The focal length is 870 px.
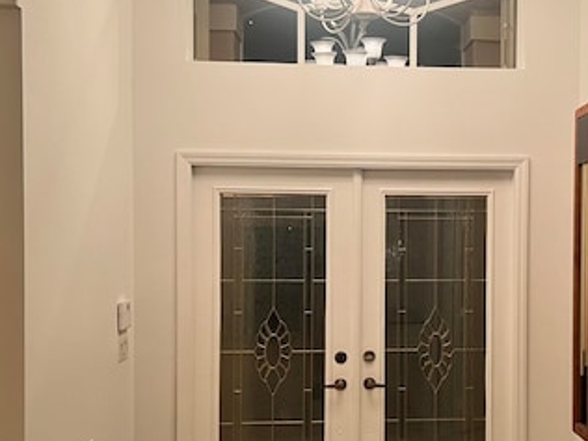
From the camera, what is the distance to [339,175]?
4532 millimetres

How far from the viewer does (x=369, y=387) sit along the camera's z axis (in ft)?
14.8

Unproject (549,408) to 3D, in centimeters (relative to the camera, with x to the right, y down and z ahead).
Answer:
(133, 98, 440)

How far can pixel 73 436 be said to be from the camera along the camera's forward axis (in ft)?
11.4

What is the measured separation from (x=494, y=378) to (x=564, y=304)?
1.77ft

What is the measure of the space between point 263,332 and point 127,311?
702 mm

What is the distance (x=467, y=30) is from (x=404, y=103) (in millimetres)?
563

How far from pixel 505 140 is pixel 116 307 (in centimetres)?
209

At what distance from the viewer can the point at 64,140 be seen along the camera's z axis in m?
3.42

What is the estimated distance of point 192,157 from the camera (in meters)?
4.47

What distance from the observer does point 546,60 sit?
445 cm

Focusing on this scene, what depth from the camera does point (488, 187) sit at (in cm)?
452

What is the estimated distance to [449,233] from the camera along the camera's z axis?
4.56 metres

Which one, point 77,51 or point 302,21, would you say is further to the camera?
point 302,21

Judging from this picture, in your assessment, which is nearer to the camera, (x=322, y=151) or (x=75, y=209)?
(x=75, y=209)

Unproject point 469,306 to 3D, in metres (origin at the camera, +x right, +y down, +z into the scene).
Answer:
(0.93, 0.45, 4.54)

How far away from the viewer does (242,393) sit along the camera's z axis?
4.56 meters

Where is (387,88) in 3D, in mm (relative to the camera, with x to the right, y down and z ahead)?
(482, -674, 4467)

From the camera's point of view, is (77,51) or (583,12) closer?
(77,51)

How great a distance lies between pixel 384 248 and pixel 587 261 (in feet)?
3.46

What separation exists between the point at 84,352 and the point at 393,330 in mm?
1646
